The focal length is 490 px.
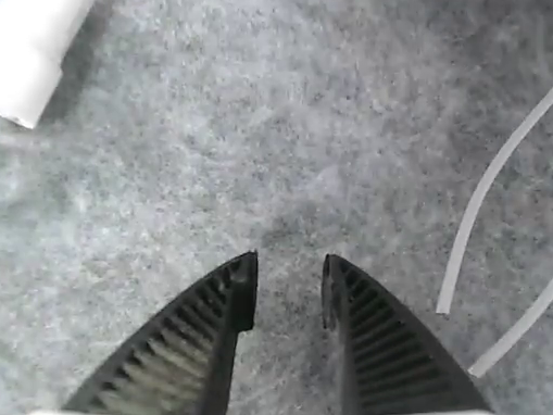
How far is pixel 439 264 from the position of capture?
140 millimetres

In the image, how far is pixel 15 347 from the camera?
0.444 feet

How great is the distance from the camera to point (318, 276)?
140 mm

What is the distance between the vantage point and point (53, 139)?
0.14 metres

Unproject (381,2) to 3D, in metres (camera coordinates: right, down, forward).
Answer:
(0.032, -0.061, 0.143)

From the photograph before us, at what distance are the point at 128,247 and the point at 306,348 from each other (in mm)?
57

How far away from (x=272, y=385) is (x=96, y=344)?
48 millimetres

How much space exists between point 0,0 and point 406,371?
137 millimetres

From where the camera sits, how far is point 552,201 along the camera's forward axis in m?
0.14

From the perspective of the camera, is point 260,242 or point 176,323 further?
point 260,242

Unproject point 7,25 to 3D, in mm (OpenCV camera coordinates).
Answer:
(-70, -48, 132)

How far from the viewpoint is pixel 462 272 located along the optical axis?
14.1 centimetres

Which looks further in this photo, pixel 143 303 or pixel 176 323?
pixel 143 303

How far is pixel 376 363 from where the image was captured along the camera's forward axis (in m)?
0.09

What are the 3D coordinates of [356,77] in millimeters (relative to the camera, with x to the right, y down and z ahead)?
(24, -38, 142)

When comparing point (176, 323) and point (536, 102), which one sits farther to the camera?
point (536, 102)

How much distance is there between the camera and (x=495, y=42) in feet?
0.47

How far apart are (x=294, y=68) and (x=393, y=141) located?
0.118 feet

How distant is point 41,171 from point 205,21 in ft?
0.20

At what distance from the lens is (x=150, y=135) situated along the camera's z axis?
140 mm

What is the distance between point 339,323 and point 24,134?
0.326ft
